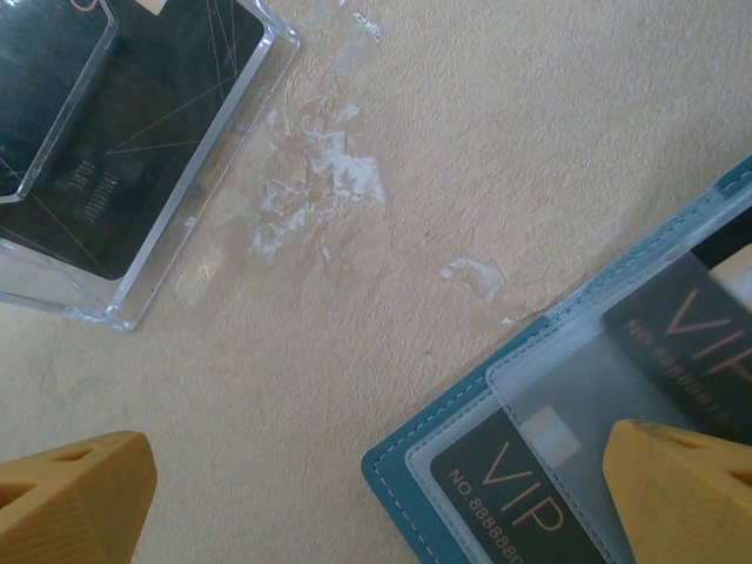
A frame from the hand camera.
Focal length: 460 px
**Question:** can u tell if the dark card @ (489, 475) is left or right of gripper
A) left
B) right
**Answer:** B

